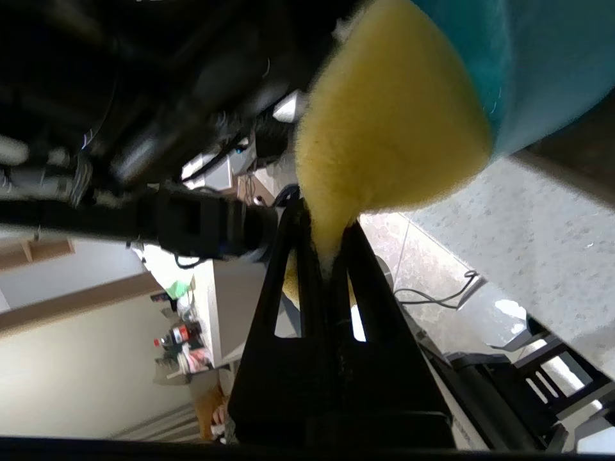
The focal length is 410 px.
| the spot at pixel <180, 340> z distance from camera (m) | 1.7 |
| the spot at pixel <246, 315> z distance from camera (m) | 1.7 |
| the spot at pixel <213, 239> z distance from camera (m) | 0.5 |
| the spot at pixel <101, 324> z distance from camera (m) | 3.3 |
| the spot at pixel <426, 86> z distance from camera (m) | 0.1 |
